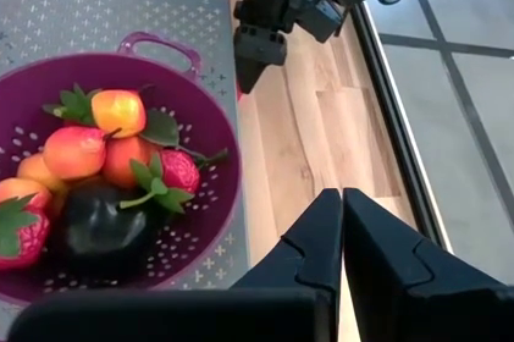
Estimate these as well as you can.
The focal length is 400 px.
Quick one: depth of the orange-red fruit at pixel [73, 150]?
22.0 centimeters.
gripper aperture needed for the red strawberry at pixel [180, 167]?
I'd put it at 1.9 centimeters.
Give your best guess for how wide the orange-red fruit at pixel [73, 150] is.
Probably around 3.3 centimeters.
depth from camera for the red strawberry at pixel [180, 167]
The red strawberry at pixel [180, 167] sits about 22.3 centimeters away.
